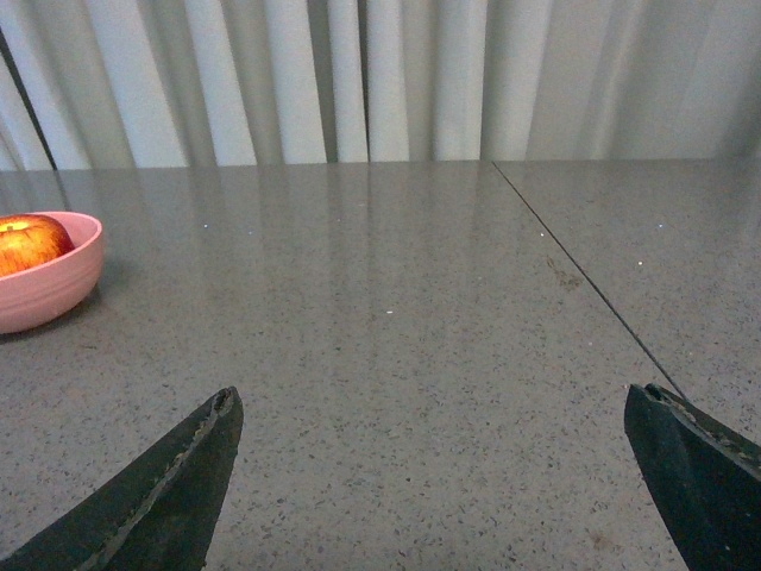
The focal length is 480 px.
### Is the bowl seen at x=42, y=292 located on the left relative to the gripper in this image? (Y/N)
Y

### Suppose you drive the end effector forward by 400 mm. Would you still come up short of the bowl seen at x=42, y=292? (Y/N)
N

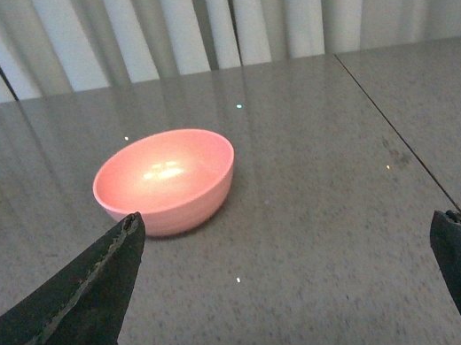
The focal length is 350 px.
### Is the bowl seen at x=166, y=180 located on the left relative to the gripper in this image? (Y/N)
Y

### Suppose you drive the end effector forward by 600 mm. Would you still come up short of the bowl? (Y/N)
N

